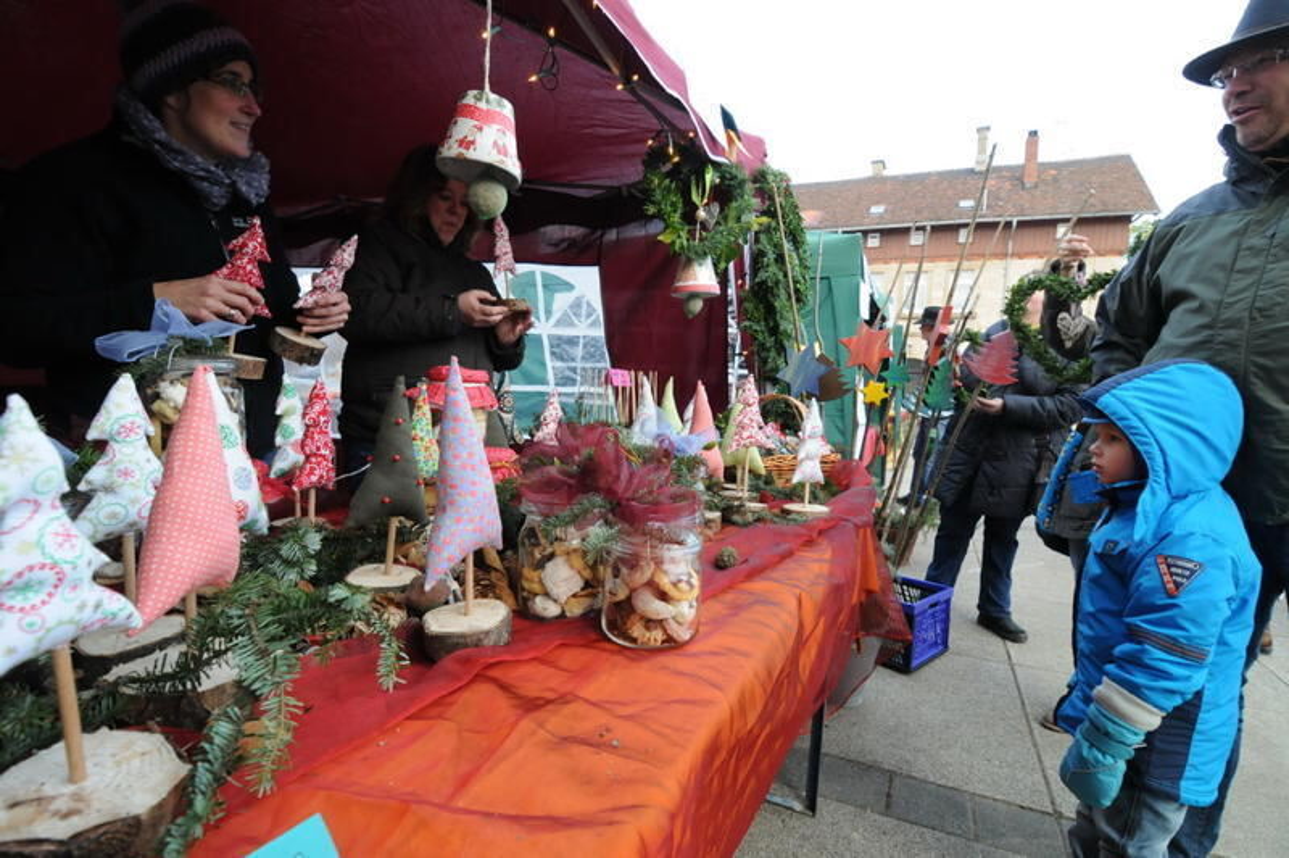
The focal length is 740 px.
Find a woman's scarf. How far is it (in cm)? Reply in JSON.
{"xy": [190, 162], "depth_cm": 115.6}
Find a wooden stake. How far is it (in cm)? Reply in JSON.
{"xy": [70, 713], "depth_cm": 51.4}
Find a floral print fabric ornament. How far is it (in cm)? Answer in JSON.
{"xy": [190, 510], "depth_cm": 62.1}
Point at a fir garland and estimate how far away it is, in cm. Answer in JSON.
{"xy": [774, 276], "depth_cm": 303.7}
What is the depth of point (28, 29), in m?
1.821
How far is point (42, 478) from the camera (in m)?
0.508
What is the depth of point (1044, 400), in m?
2.372
